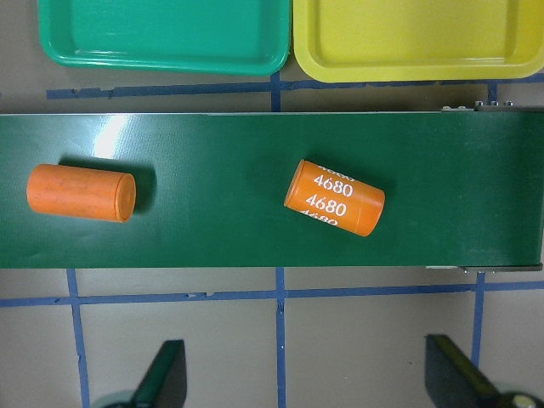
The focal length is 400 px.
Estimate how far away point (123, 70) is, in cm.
42.4
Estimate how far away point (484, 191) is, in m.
0.38
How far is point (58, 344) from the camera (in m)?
0.48
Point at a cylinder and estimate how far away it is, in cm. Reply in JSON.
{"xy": [327, 195], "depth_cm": 35.1}
